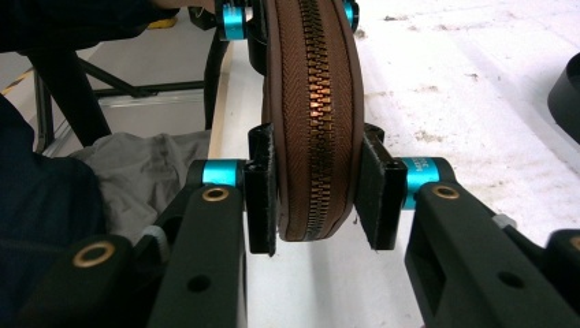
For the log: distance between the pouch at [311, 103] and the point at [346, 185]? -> Approx. 30 mm.
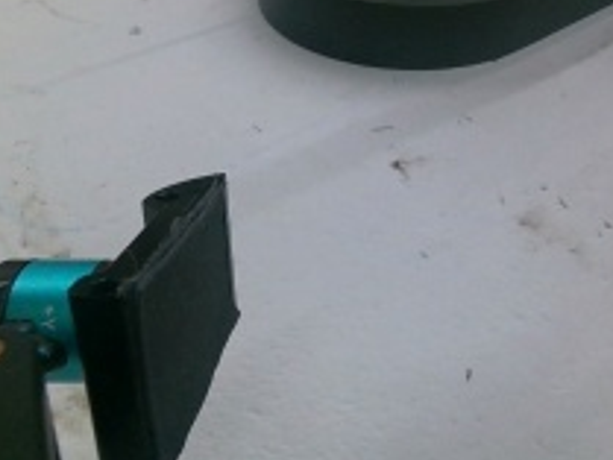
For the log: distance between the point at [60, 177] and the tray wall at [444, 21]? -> Approx. 160 mm.
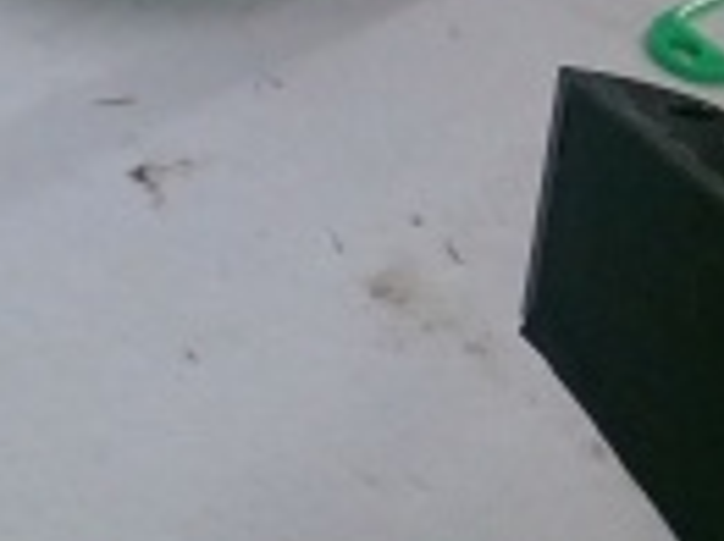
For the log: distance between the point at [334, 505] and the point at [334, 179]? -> Approx. 72 mm.
